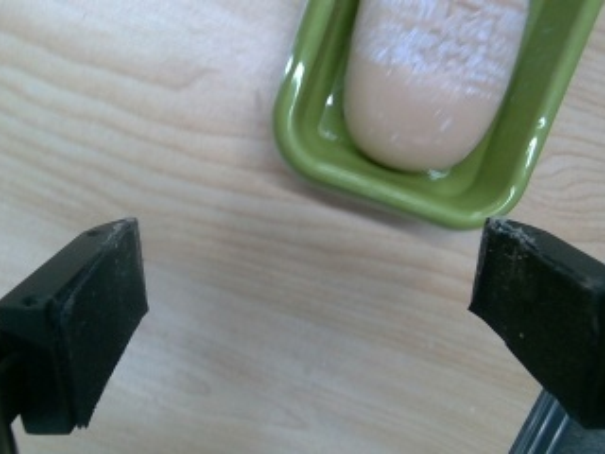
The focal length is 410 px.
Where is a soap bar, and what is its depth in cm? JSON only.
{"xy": [433, 53], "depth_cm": 13.3}
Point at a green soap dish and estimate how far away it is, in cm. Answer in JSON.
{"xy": [466, 193], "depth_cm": 15.7}
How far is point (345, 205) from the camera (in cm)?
17.4
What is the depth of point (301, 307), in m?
0.184
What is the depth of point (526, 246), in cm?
8.0
